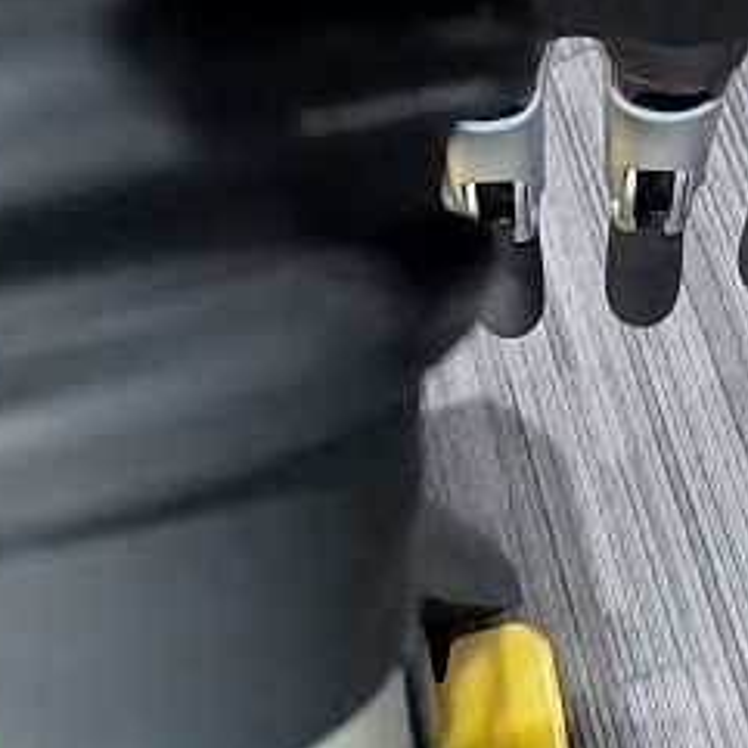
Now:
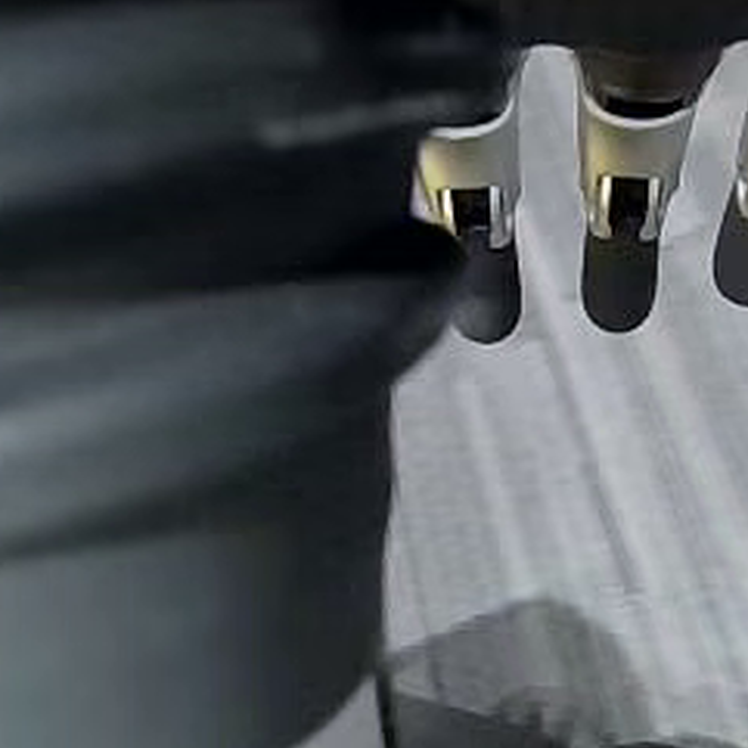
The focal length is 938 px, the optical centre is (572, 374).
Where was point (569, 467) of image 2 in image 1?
hidden
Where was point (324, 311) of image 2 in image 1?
on the gripper
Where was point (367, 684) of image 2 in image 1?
on the gripper
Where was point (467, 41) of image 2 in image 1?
on the gripper
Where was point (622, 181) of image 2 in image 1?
on the gripper
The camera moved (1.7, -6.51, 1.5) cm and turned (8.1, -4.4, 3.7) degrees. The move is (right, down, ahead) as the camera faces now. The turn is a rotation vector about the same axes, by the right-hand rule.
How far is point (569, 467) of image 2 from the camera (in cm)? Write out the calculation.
Match in image 1: hidden, so can't triangulate
Depth: about 70.0 cm
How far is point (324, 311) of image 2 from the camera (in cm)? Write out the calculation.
Match in image 1: it moves with the camera, so can't triangulate
Depth: about 5.6 cm
